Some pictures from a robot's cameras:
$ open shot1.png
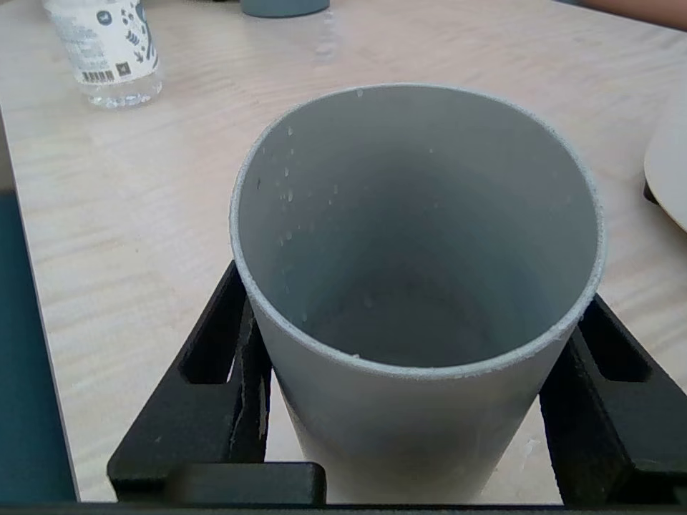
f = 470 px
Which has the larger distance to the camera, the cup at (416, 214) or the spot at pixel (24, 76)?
Of the cup at (416, 214) and the spot at pixel (24, 76), the one sitting further away is the spot at pixel (24, 76).
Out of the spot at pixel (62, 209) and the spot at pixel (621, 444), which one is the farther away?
Seen from the camera, of the spot at pixel (62, 209) and the spot at pixel (621, 444) the further one is the spot at pixel (62, 209).
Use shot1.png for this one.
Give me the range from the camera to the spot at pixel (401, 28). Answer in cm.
The distance between the lens and the spot at pixel (401, 28) is 58.3 cm.
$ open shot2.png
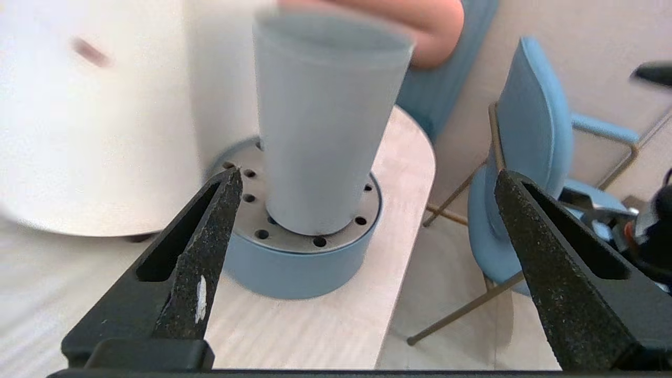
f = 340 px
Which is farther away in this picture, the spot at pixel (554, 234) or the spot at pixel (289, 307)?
As for the spot at pixel (554, 234) and the spot at pixel (289, 307), the farther away is the spot at pixel (289, 307).
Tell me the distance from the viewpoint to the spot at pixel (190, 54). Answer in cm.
The camera is separated from the spot at pixel (190, 54) by 18.9 cm.
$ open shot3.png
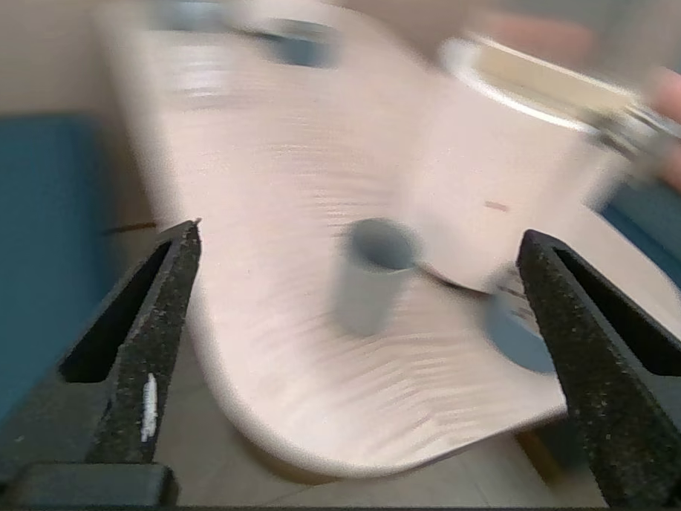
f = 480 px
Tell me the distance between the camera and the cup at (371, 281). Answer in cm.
The cup at (371, 281) has a depth from the camera of 45.7 cm.
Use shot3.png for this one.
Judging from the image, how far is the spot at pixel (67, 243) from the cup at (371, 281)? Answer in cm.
The cup at (371, 281) lies at a distance from the spot at pixel (67, 243) of about 74.2 cm.
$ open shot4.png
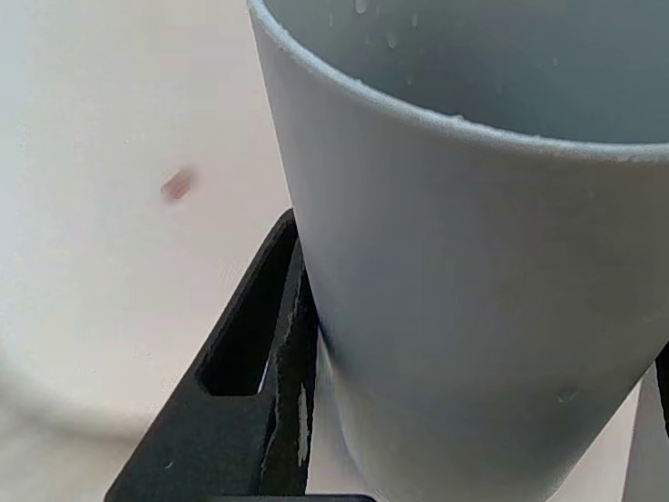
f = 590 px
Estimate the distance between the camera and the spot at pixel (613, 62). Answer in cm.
The depth at the spot at pixel (613, 62) is 9.9 cm.
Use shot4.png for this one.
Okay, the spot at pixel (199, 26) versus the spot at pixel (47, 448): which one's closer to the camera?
Between the spot at pixel (199, 26) and the spot at pixel (47, 448), the one closer to the camera is the spot at pixel (199, 26).
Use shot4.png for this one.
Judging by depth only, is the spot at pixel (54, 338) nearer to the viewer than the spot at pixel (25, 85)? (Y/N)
N
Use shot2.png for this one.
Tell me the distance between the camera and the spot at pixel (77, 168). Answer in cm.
In camera coordinates, the spot at pixel (77, 168) has a depth of 20.7 cm.
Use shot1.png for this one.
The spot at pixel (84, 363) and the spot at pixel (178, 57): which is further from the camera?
Of the spot at pixel (84, 363) and the spot at pixel (178, 57), the one farther from the camera is the spot at pixel (178, 57).
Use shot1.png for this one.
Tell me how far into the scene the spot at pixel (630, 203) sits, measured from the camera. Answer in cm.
The depth at the spot at pixel (630, 203) is 29.1 cm.
